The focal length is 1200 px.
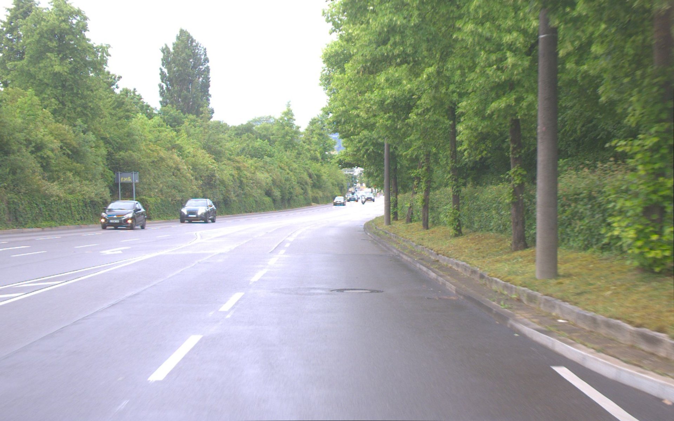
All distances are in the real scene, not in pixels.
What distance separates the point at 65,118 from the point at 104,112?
34.1 ft

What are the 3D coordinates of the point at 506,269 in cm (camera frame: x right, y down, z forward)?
(275, 102, 1928)

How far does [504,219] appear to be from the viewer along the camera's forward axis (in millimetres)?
28361

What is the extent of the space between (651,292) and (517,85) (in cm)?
949

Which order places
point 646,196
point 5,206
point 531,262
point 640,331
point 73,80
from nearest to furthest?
point 640,331 < point 646,196 < point 531,262 < point 5,206 < point 73,80

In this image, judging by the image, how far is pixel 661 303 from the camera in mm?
11844

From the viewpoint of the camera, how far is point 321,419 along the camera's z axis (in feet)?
26.7

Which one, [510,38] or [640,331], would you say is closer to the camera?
[640,331]

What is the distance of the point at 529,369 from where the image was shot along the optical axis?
10418 mm

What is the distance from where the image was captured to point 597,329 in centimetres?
1190

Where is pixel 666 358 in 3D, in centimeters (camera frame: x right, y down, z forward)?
(275, 125, 997)

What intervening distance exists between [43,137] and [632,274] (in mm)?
48768

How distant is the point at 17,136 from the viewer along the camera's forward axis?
179 feet

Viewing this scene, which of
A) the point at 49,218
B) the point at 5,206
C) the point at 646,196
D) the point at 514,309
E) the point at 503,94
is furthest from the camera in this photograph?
the point at 49,218

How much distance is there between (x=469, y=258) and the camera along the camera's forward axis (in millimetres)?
23856

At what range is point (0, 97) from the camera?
57.5 meters

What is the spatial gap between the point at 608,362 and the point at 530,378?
712 millimetres

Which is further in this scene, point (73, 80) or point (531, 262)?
point (73, 80)

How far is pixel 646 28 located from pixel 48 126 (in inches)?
2051

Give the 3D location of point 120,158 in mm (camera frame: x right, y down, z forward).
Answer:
(-13939, -3082, 78322)

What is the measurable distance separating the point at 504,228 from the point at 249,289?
11453mm

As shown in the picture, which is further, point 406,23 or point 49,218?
point 49,218

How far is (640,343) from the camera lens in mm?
10716
